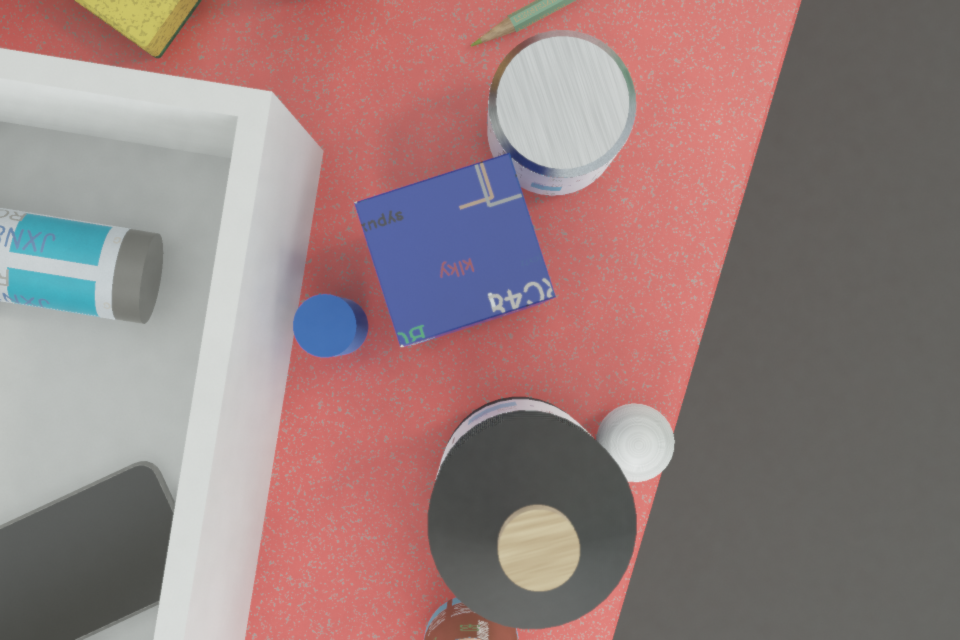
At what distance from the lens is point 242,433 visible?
74.9cm

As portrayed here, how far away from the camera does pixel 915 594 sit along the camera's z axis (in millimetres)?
1524

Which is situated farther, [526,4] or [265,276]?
[526,4]

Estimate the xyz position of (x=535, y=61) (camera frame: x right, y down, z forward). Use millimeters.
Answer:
(28, -128, 783)

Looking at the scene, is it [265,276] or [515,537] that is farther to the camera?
[265,276]

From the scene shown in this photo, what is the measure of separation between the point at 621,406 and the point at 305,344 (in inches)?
7.18

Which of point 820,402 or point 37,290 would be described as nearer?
point 37,290

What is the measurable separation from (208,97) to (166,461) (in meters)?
0.284

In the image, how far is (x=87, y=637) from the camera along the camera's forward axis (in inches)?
34.69

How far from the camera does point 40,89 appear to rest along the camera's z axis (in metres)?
0.692

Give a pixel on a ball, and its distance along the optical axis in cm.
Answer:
(637,440), 84.8 cm

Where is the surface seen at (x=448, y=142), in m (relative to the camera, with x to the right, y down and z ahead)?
(-0.018, -0.101, 0.893)

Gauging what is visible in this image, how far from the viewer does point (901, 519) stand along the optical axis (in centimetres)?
152.5

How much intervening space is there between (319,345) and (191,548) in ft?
0.535

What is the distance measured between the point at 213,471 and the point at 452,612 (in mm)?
211

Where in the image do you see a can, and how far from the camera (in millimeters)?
[560, 110], 783 millimeters

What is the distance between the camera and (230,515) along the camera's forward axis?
0.753m

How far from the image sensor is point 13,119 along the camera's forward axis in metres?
0.865

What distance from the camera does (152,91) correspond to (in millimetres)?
673
